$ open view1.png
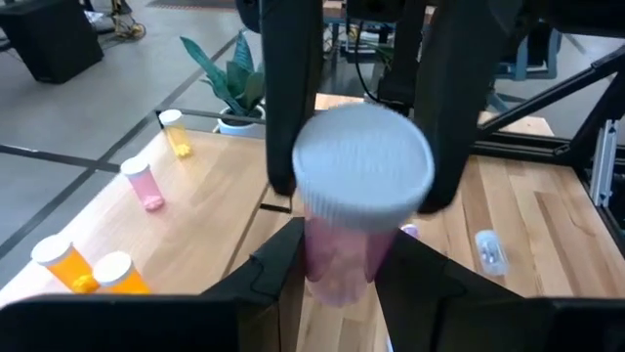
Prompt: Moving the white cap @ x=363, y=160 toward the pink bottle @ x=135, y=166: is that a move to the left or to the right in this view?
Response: left

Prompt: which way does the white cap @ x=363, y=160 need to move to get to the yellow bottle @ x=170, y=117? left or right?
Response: left

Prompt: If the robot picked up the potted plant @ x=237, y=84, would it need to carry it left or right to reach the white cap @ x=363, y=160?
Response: right

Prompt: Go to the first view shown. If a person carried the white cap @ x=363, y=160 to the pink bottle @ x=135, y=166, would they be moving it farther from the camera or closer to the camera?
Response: farther

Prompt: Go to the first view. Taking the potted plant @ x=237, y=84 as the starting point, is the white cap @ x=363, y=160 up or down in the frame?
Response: down

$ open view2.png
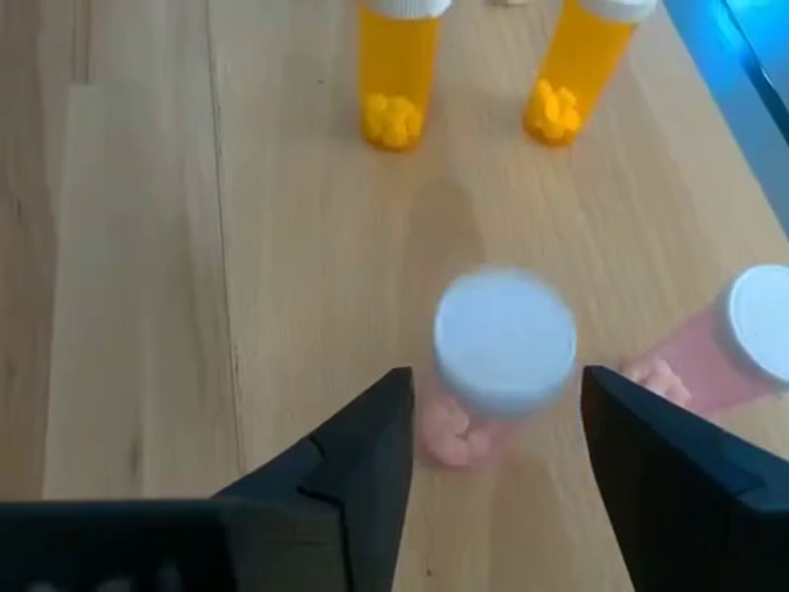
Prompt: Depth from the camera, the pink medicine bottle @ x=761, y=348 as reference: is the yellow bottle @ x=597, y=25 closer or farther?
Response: farther

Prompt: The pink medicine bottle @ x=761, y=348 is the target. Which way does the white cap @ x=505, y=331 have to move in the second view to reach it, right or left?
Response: right

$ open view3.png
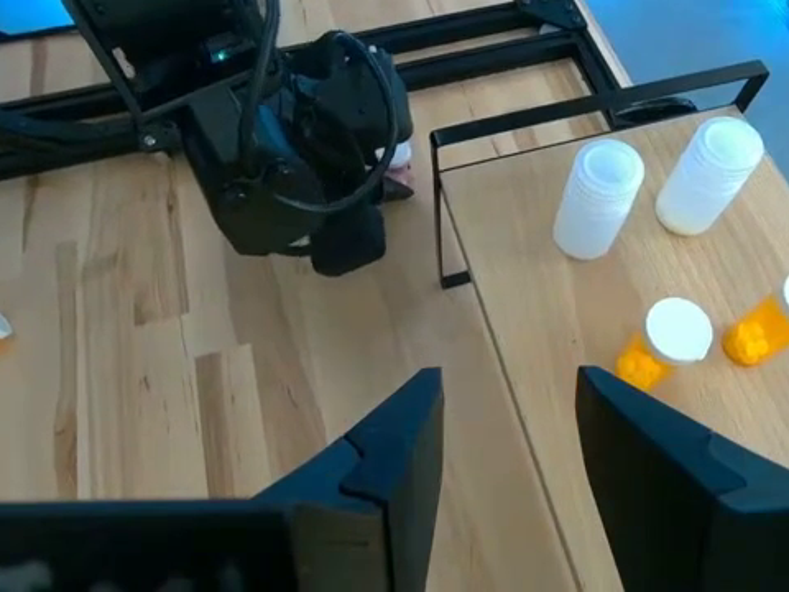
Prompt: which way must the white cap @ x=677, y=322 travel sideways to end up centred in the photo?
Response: left

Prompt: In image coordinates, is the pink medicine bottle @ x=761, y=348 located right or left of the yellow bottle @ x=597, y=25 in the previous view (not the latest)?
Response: right

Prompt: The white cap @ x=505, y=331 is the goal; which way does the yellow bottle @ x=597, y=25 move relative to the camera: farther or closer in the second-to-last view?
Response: closer

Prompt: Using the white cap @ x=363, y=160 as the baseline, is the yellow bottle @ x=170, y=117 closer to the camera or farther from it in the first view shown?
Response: farther

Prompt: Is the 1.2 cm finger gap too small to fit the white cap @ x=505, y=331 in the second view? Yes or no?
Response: yes

